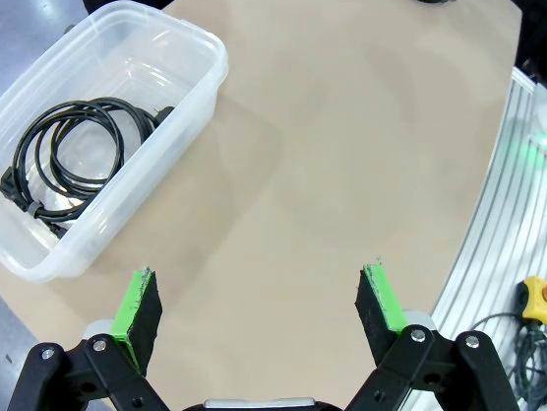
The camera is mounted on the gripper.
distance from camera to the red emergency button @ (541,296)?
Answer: 52 cm
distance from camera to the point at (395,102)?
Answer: 51 cm
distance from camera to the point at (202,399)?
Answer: 35 cm
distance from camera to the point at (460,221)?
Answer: 46 cm
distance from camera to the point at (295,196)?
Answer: 44 cm
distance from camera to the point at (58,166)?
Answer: 38 cm
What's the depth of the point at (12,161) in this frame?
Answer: 38 cm
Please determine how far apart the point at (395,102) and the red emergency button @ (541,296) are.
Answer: 46 cm
